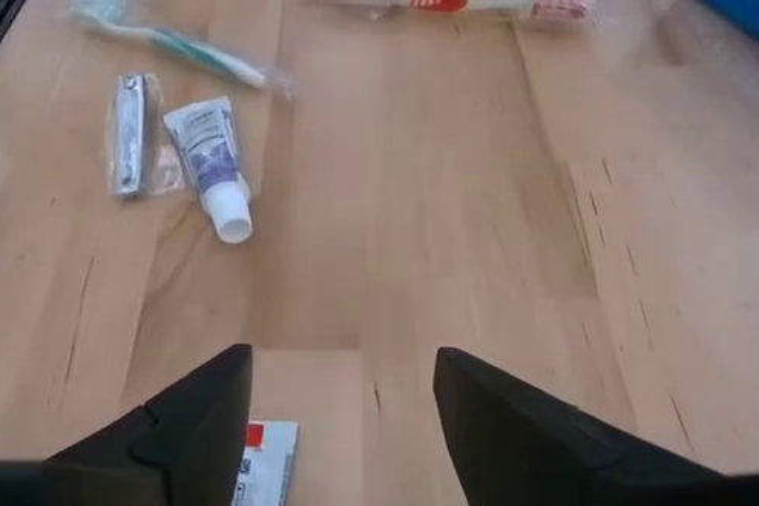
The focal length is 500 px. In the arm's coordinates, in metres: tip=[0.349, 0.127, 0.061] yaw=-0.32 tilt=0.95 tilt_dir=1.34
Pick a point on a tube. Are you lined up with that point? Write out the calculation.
Tube: at (200, 124)
Where the gripper would land if it went straight down: (364, 451)
Gap right in the image ≈ -0.073 m
Gap up in the image ≈ 0.158 m
Image right, in the arm's axes = (cos(yaw), sin(yaw)) = (cos(-0.32), sin(-0.32)) = (0.949, -0.315)
Image up, in the arm's axes = (-sin(yaw), cos(yaw)) = (0.315, 0.949)
Move = gap right × image right + gap up × image up = -0.073 × (0.949, -0.315) + 0.158 × (0.315, 0.949) = (-0.020, 0.173) m
Target = tip + move = (0.349, 0.127) + (-0.020, 0.173) = (0.329, 0.300) m
Distance to move = √((-0.020)² + 0.173²) = 0.174 m
Lined up (within 0.02 m)? 0.174 ≥ 0.02, so no
